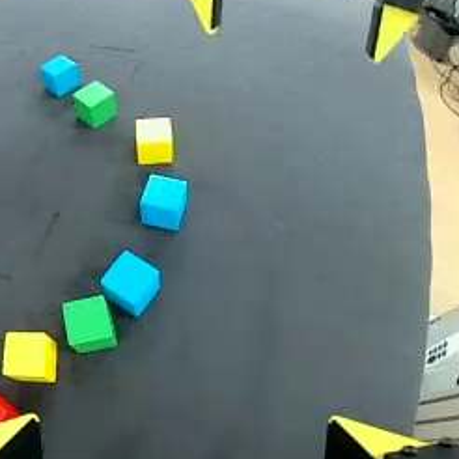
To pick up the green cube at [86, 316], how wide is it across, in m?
0.032 meters
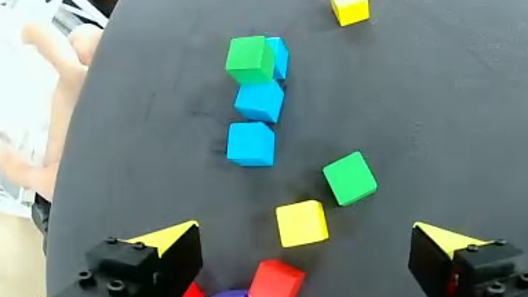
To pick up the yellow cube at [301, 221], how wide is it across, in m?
0.033 meters
